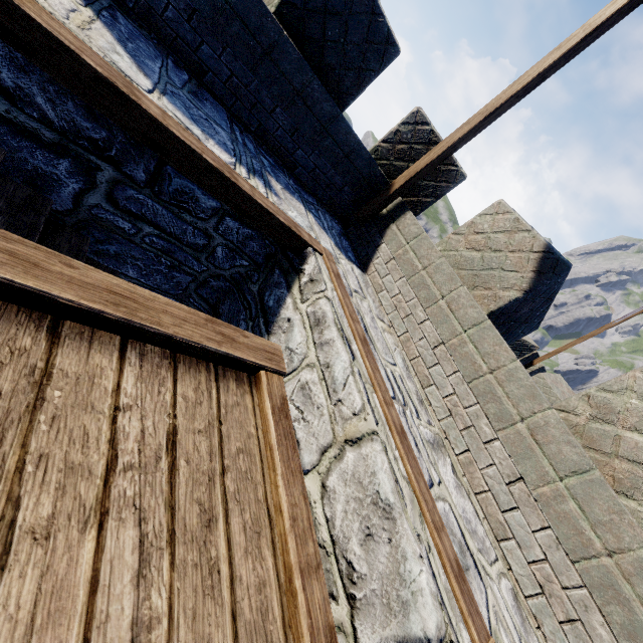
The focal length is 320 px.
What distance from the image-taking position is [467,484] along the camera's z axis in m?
3.09

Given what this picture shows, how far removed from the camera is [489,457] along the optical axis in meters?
3.06

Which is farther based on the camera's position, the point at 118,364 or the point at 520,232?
the point at 520,232

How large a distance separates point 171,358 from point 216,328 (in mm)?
231

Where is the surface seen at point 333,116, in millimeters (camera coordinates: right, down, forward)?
(149, -2649, 4145)

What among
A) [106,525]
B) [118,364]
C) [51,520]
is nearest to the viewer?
[51,520]

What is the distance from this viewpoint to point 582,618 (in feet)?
7.76

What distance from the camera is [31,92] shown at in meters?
2.18

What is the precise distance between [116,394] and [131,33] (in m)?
3.40

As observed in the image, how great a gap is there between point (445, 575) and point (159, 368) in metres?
2.01

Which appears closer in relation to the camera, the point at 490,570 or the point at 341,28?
the point at 490,570

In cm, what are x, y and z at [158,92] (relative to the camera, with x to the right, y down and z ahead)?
(-129, -180, 253)

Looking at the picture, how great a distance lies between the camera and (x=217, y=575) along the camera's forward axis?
93 centimetres

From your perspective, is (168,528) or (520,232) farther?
(520,232)

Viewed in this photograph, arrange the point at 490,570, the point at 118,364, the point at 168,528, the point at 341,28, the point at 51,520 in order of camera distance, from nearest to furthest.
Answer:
the point at 51,520 < the point at 168,528 < the point at 118,364 < the point at 490,570 < the point at 341,28

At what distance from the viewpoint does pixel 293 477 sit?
130 cm

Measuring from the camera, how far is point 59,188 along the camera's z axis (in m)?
2.67

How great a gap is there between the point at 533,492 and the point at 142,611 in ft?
10.2

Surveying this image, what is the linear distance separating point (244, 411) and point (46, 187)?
108 inches

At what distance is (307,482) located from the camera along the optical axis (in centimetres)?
246

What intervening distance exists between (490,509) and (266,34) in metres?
5.19

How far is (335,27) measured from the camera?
3.68 meters

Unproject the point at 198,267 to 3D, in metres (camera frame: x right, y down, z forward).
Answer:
(-1.40, -0.61, 3.66)
